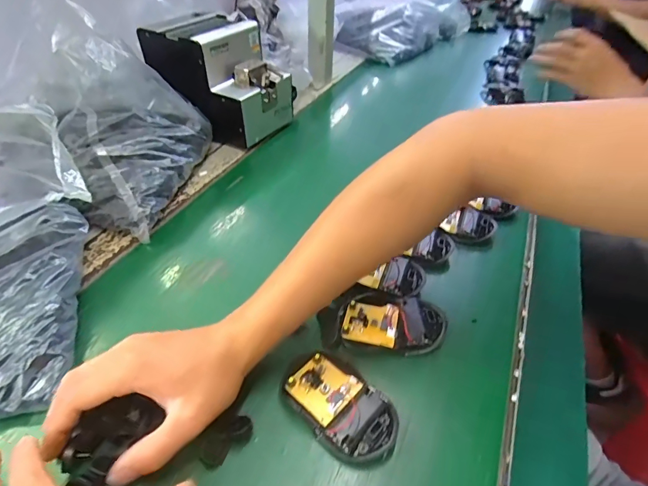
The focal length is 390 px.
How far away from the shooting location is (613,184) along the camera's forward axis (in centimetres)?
21.3

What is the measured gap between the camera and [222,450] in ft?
0.902

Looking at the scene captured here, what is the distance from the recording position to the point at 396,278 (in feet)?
1.265

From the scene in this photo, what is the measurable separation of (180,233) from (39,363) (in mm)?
241

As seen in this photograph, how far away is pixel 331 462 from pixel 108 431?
159mm

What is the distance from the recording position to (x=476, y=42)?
3.723ft

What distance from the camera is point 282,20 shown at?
87.1 centimetres

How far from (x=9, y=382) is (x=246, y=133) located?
0.407 meters

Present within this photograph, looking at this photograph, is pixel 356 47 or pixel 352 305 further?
pixel 356 47

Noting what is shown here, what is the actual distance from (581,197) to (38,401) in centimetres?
39.9

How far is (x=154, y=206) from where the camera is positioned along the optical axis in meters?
0.447

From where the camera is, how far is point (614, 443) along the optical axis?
0.727 metres

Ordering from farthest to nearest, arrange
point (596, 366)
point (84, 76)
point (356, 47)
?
1. point (356, 47)
2. point (596, 366)
3. point (84, 76)

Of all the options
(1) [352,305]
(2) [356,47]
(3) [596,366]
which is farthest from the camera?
(2) [356,47]

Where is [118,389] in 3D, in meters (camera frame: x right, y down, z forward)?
(-0.135, 0.097, 0.257)

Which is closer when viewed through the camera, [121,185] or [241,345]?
[241,345]

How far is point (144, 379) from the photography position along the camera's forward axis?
256 millimetres

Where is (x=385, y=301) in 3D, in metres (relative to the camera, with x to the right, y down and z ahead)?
(0.059, 0.056, 0.370)

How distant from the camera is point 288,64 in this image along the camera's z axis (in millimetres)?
799

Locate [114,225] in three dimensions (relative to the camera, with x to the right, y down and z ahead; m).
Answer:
(-0.233, -0.020, 0.435)

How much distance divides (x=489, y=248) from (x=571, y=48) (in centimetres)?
43.6

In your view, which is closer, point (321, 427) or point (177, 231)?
point (321, 427)

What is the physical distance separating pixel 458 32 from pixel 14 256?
46.08 inches
